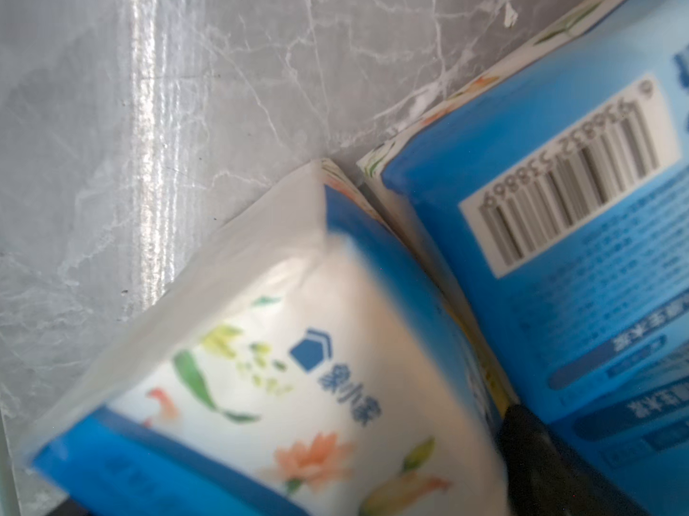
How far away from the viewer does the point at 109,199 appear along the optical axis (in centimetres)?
12.4

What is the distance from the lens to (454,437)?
0.06m

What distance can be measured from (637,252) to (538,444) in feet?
0.16

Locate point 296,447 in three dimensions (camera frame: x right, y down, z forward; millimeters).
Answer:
(-8, 29, 54)

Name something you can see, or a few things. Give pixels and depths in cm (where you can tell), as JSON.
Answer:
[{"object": "barcode", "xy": [594, 210], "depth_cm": 6.9}, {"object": "floral pack", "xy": [295, 357]}]

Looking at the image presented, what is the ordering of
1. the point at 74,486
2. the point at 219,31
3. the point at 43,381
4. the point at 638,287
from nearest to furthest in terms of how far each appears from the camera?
the point at 74,486
the point at 638,287
the point at 219,31
the point at 43,381

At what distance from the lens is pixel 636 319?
82 millimetres

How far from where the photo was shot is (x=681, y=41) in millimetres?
62

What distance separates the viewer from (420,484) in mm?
62

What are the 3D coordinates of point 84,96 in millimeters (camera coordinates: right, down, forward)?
(-91, -53, 111)

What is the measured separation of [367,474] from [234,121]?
0.375ft

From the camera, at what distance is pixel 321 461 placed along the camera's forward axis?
56 mm

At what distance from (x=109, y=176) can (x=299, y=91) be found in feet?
0.26

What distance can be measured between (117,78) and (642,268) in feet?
0.55

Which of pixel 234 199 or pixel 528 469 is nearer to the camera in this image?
pixel 528 469

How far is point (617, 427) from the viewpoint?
98mm

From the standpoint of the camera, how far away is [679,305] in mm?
82

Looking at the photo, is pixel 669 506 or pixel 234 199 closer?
pixel 669 506
